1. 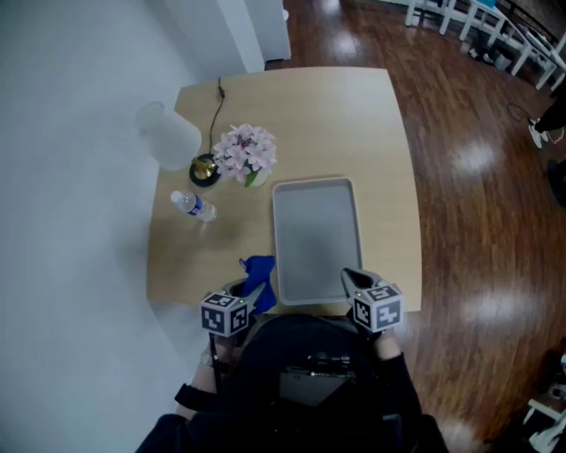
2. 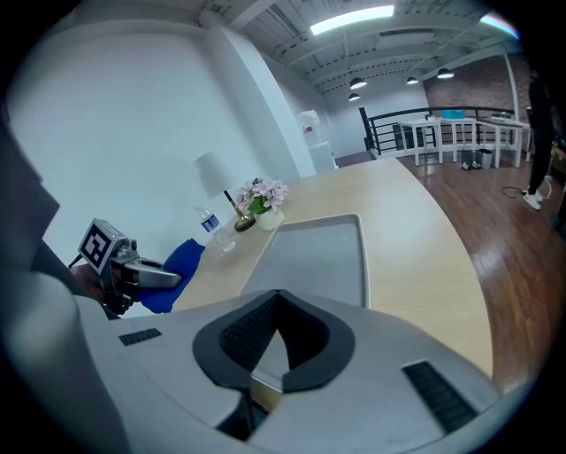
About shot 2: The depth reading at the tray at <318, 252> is thirty-one centimetres.
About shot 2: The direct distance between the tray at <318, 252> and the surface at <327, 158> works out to one hundred seventy-five centimetres.
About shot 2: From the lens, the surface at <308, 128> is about one hundred fifty-one centimetres away.
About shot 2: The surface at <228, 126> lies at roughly ninety-one centimetres from the camera.
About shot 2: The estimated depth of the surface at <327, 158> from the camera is one hundred sixty-six centimetres.
